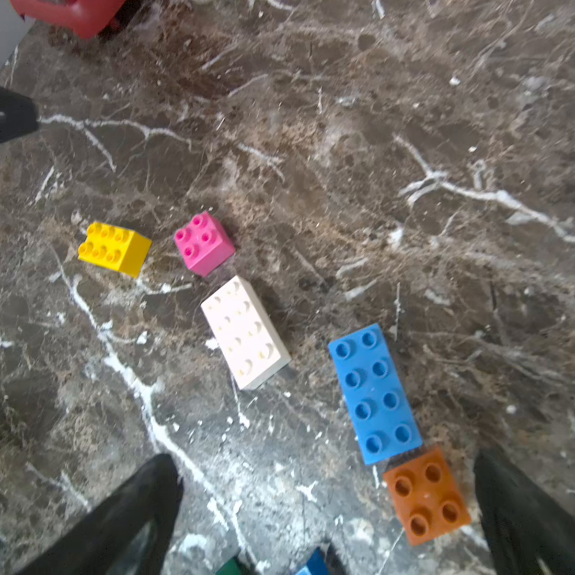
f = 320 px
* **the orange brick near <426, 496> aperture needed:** 33 millimetres
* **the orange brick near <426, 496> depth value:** 157 millimetres
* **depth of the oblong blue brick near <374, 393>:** 177 millimetres
